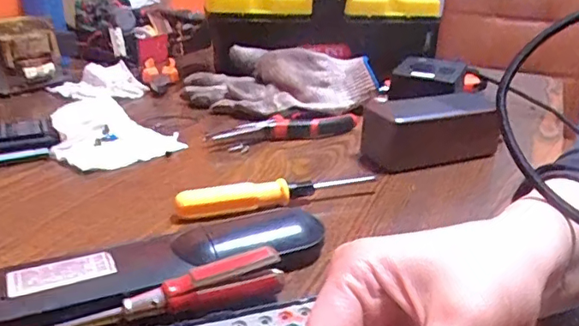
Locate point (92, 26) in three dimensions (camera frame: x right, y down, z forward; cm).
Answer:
(-29.8, -20.6, 80.5)

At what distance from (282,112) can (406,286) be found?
1.269 ft

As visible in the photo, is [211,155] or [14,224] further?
[211,155]

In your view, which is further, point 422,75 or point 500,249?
point 422,75

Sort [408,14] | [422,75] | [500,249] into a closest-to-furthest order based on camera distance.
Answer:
1. [500,249]
2. [422,75]
3. [408,14]

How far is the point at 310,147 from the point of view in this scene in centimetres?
51.9

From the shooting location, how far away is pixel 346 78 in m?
0.62

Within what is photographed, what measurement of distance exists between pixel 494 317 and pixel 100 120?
451 mm

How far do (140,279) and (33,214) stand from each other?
5.28 inches

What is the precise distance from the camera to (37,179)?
43.2cm

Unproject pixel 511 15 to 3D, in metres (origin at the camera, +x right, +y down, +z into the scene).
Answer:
(0.565, -0.375, 1.354)

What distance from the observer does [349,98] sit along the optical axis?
60.2cm

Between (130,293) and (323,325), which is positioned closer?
(323,325)

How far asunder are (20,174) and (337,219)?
261 mm

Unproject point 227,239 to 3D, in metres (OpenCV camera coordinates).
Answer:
(-0.039, 0.048, 0.332)

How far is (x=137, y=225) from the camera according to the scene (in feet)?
1.24

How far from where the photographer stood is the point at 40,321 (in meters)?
0.27

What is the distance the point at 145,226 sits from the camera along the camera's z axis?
14.78 inches

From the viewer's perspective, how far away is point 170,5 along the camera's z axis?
897 mm

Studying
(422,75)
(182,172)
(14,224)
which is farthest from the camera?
(422,75)

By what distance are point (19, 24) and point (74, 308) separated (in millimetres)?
471

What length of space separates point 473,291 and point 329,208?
0.22 meters

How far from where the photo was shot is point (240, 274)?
0.957 feet
